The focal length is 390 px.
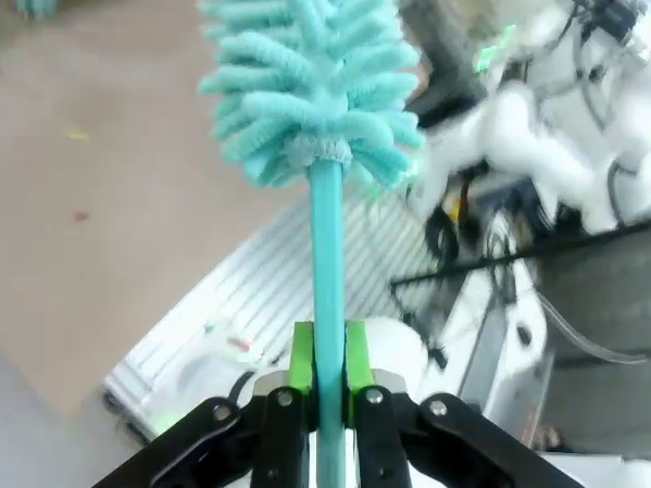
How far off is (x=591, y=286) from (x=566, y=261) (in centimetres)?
42.0

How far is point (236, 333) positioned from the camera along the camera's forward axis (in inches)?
27.30

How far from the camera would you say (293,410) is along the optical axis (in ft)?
0.323

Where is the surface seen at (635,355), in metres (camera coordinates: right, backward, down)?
(2.195, -2.101, 0.789)

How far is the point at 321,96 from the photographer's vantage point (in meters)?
0.110

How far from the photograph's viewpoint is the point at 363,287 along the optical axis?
940 mm

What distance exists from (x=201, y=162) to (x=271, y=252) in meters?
0.281

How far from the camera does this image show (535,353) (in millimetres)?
1304

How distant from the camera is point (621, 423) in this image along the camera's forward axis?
1840mm

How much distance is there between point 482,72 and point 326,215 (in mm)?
2058

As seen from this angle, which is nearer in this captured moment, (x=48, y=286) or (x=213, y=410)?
(x=213, y=410)

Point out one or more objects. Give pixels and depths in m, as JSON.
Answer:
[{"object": "fluffy teal duster", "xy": [308, 77], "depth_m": 0.107}]

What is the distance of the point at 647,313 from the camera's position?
2.232 metres

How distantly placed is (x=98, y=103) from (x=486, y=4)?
2491mm

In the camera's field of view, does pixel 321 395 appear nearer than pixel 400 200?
Yes

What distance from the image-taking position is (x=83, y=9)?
1.469 feet

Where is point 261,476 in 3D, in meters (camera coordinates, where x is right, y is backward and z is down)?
(-0.014, -0.077, 0.052)

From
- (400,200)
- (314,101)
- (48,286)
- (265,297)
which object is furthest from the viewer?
(400,200)
